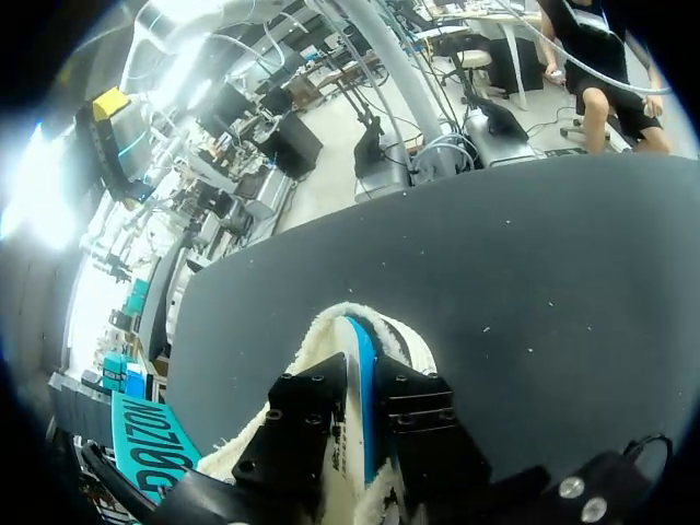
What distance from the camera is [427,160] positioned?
79.4 cm

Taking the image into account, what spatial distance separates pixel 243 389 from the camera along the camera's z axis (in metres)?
0.209

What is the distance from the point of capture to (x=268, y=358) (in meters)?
0.208

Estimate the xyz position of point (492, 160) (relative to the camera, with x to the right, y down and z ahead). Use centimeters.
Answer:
(47.9, -39.0, 64.9)

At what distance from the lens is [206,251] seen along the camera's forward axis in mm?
2477

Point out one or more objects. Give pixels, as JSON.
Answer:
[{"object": "blue insole", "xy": [361, 354]}]

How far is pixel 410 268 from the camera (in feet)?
0.553

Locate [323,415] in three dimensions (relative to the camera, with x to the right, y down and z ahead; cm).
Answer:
(-1.1, 4.8, 6.6)

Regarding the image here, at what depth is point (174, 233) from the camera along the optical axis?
2918 mm

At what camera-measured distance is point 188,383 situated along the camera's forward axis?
0.949ft

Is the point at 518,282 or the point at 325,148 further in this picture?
the point at 325,148

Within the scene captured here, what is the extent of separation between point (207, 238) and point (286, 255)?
2907 mm

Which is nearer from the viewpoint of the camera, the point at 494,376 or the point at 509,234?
the point at 494,376

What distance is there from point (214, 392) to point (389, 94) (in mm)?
2545

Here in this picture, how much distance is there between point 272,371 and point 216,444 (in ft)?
0.553

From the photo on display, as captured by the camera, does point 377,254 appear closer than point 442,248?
No

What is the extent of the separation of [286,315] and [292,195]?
6.187ft

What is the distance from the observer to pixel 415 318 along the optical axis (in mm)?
151
